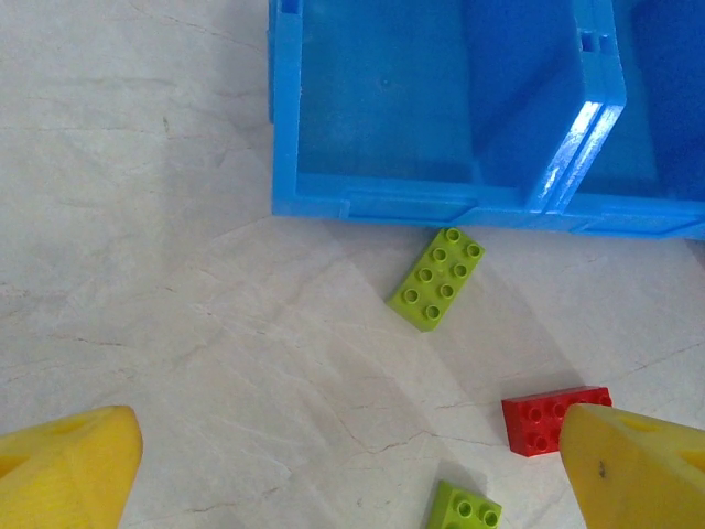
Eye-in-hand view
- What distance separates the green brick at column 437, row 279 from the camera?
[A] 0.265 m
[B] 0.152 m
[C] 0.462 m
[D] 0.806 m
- [A] 0.265 m
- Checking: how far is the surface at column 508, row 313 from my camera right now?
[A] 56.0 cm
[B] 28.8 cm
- [B] 28.8 cm
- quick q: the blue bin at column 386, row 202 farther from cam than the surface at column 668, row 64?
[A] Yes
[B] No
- [B] No
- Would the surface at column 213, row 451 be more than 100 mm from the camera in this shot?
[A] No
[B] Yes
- [B] Yes
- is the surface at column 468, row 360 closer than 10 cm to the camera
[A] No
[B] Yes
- [A] No
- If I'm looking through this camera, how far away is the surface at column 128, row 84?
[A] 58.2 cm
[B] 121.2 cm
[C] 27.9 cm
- [C] 27.9 cm
